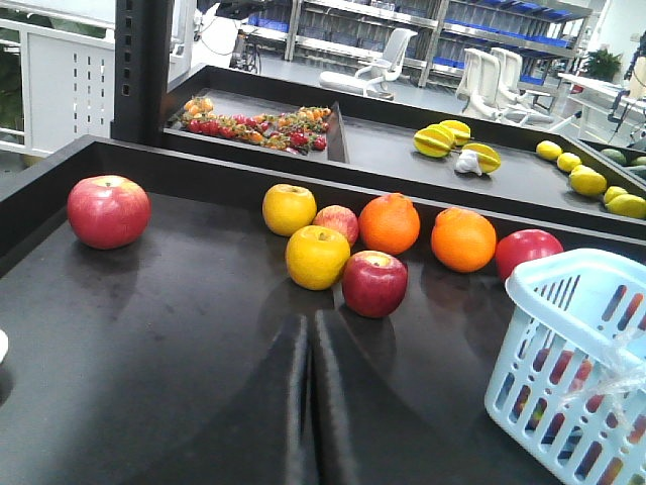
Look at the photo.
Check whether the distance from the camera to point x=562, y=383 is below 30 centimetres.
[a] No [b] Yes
[a]
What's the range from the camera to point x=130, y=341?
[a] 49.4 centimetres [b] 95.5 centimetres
[a]
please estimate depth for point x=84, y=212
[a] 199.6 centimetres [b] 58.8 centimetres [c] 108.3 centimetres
[b]
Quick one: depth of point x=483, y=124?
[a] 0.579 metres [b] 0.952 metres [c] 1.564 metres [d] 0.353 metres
[c]
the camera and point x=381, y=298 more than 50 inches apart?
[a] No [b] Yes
[a]
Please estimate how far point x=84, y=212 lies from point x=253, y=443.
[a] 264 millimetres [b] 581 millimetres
[b]
